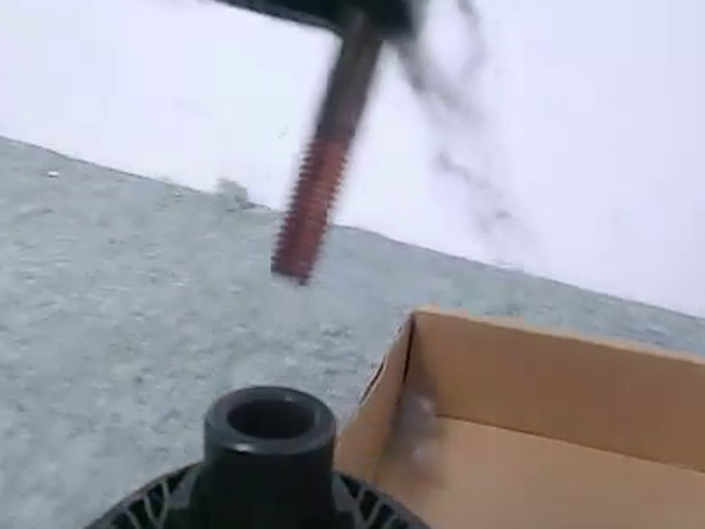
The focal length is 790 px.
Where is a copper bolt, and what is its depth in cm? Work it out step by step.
Pixel: (301, 238)
Edge pixels: (288, 277), (369, 21)
Apparent size = √((369 − 288)² + (277 − 21)²) = 269 px
Physical size ≈ 4.8 cm
Distance = focal length × physical size ÷ apparent size = 790 × 4.8 ÷ 269 = 14.1 cm
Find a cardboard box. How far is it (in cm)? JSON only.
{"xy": [586, 466], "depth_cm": 27.0}
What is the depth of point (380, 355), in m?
0.338
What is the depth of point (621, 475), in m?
0.267
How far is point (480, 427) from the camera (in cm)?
28.6
